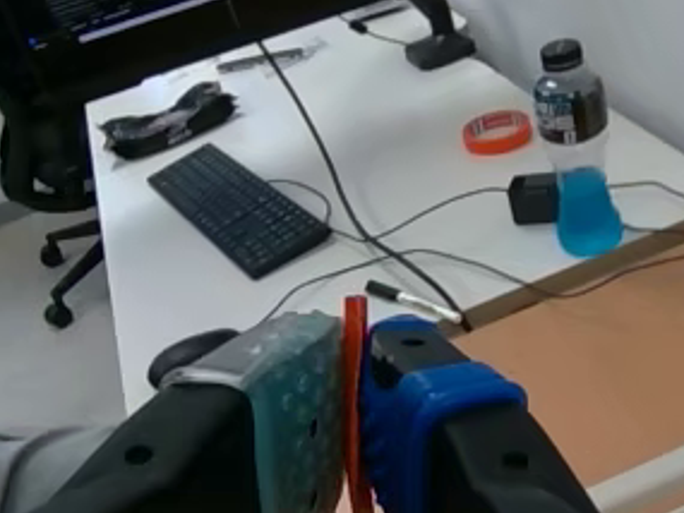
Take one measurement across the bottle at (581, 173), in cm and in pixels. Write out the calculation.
Actual size ~ 23.0 cm
Endpoints: (562, 42), (593, 255)
Size in the image = sqrt((593 - 562)**2 + (255 - 42)**2) = 215 px
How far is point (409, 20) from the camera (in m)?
1.76
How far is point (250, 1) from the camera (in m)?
1.27
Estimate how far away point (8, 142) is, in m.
2.55
